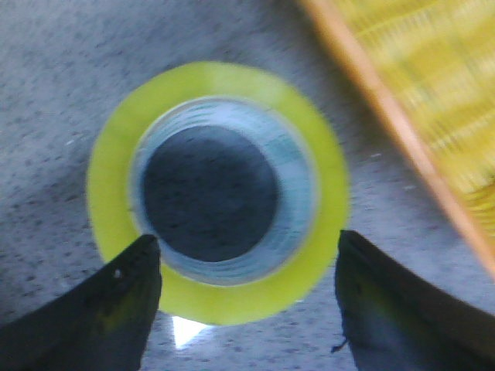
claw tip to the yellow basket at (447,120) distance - 17.3 cm
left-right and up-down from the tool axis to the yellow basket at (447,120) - 11.9 cm to the right, then 2.0 cm up
